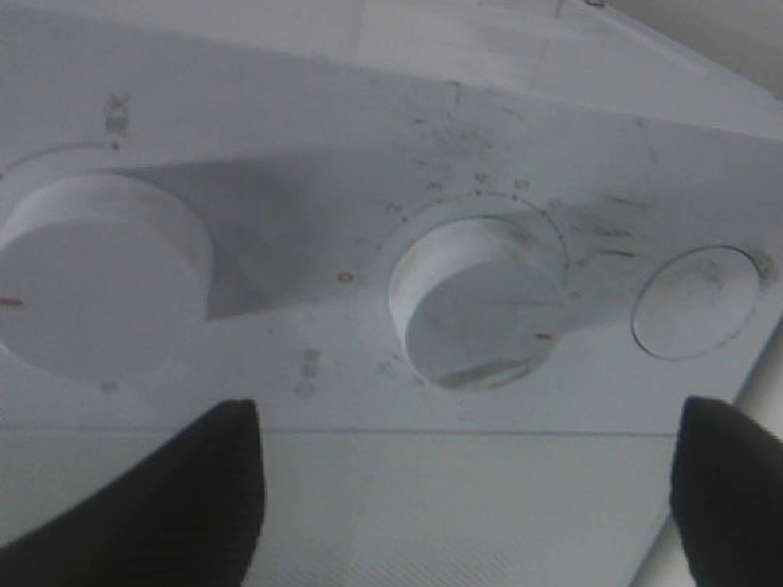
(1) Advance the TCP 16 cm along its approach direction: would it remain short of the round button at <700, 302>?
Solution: no
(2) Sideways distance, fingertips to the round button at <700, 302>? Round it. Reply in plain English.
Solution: The off-center distance of the round button at <700, 302> from the gripper centerline is 6 cm right.
